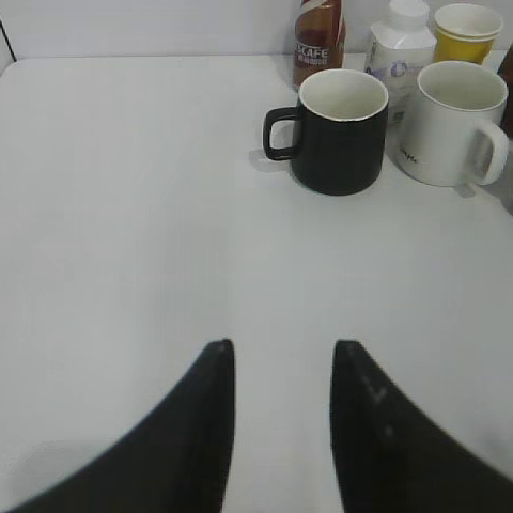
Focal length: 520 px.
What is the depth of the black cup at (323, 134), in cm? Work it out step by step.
True size ≈ 11.4 cm
Opposite edges: (317, 193), (331, 68)
Size in the image = √((331 - 317)² + (193 - 68)²) = 126 px
Depth = focal length × true size / size in the image = 520 × 11.4 / 126 = 47.0 cm
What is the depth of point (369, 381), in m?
0.10
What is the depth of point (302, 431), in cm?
33.9
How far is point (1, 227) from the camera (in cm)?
46.2
